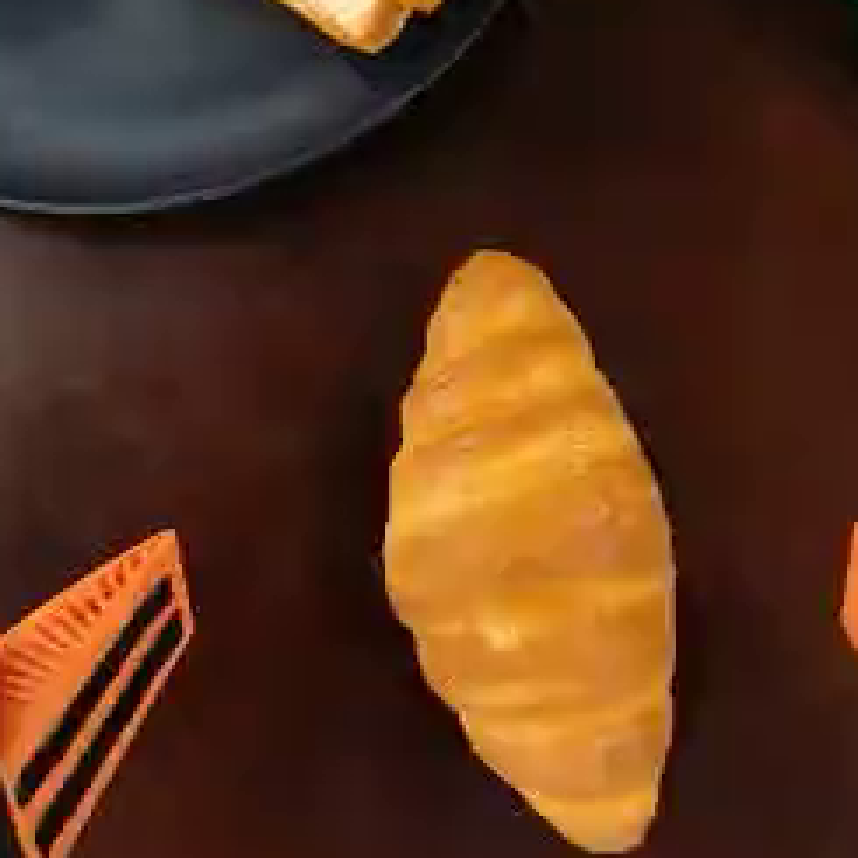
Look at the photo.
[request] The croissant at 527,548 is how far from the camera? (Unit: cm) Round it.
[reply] Close to 18 centimetres.
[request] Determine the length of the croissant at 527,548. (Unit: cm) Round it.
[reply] It comes to about 13 centimetres.
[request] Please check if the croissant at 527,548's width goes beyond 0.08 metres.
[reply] No
